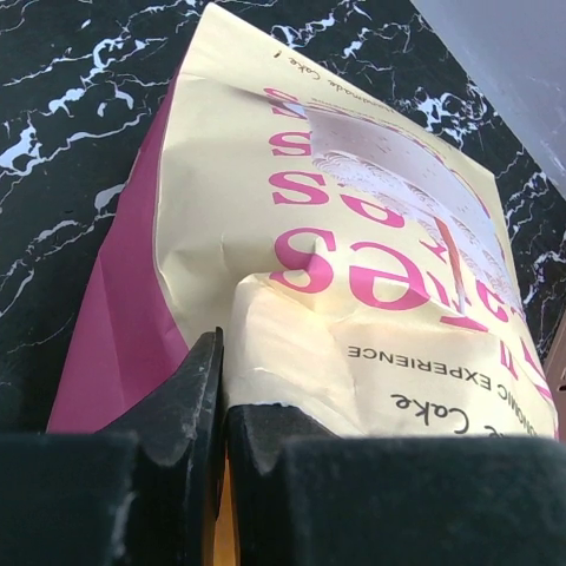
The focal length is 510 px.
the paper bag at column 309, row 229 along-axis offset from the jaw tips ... 2.5 centimetres.
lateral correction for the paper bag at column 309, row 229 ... Right.
